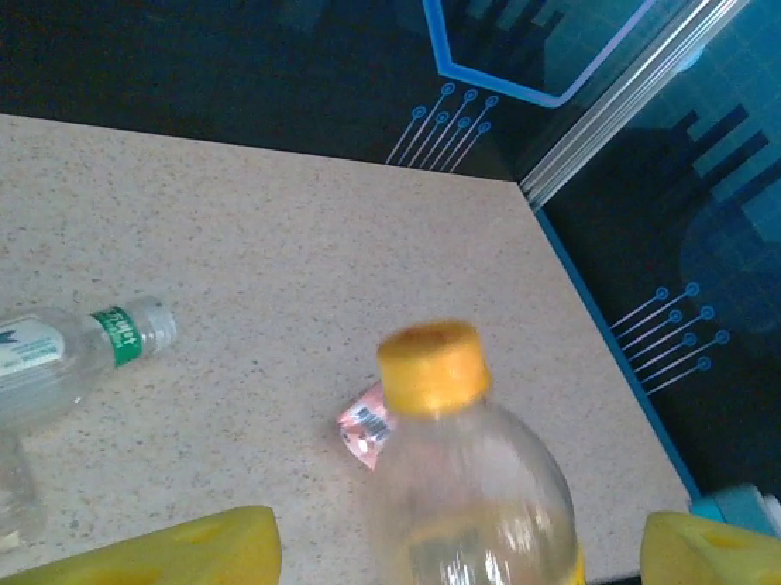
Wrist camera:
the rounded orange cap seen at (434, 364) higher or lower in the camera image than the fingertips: higher
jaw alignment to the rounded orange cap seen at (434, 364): 0.7 cm to the left / 0.1 cm up
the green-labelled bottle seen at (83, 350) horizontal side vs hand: left
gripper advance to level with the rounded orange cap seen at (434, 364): 5.7 cm
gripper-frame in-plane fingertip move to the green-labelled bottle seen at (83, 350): 23.7 cm to the left / 9.0 cm down
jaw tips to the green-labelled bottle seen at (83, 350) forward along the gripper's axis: 22.9 cm
